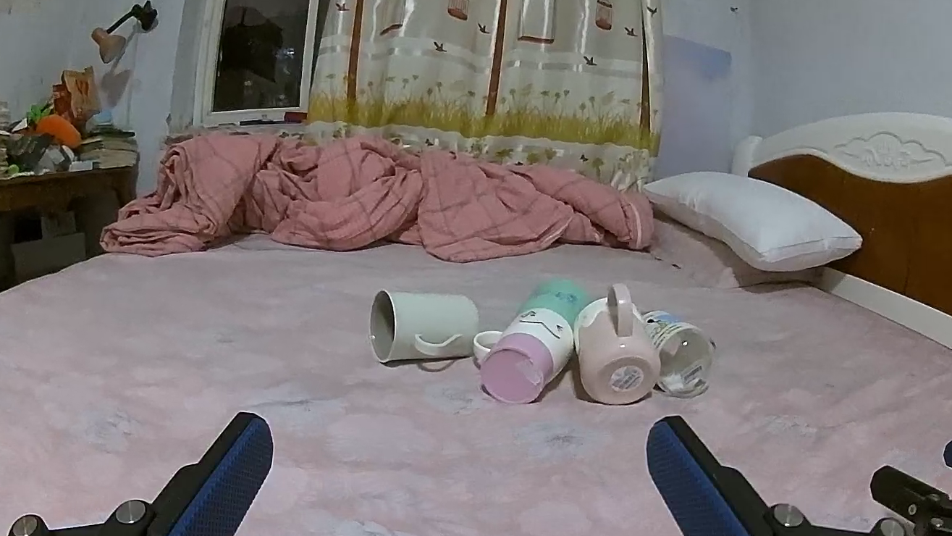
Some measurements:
From the viewpoint of this photo, the crumpled pink quilt at (372, 200) is 112 cm away.
The nearer to the camera, of the white mug at (424, 327) and the pink mug at (616, 359), is the pink mug.
A grasp on the white mug at (424, 327) requires a jaw opening of about 8 cm.
The white pillow at (748, 225) appears at a camera distance of 89 cm.
The camera is separated from the pink floral bedspread at (97, 370) by 37 cm.
The estimated distance from the white mug at (424, 327) to the pink-and-mint tumbler at (531, 352) is 13 cm.
